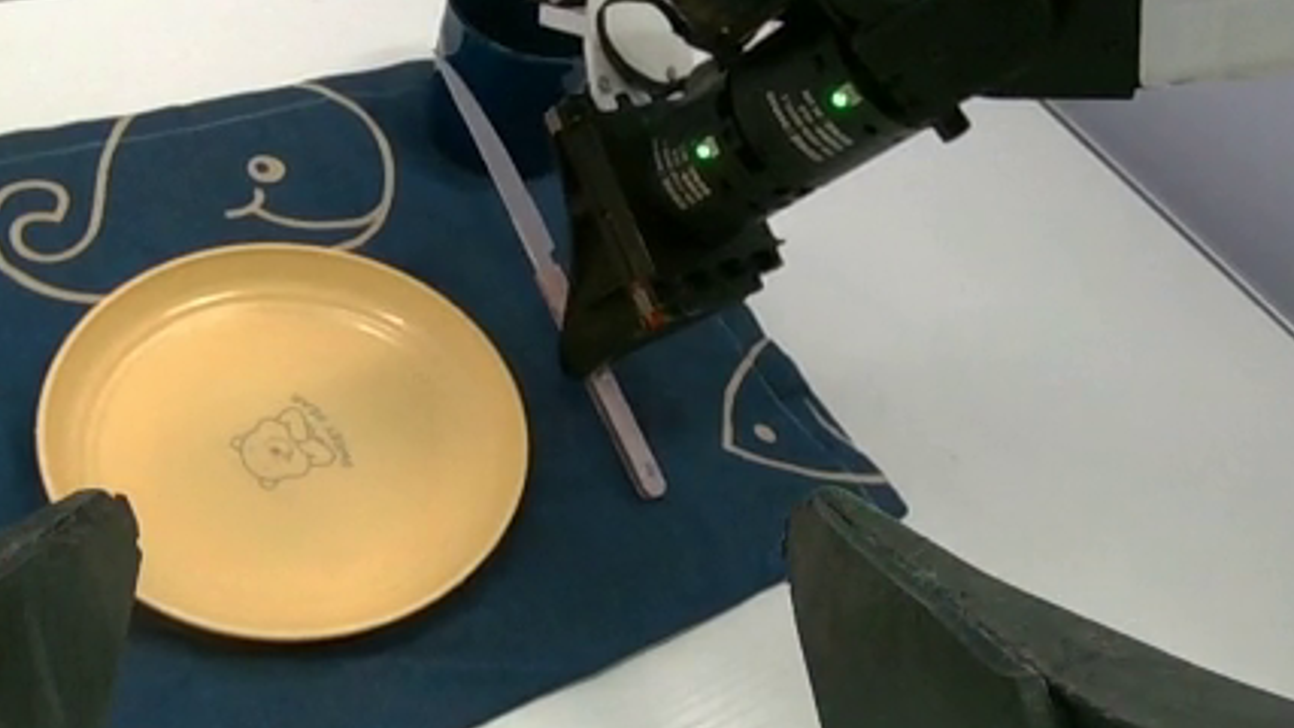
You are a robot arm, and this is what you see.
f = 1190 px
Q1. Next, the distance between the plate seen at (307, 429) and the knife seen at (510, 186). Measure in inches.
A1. 6.0 inches.

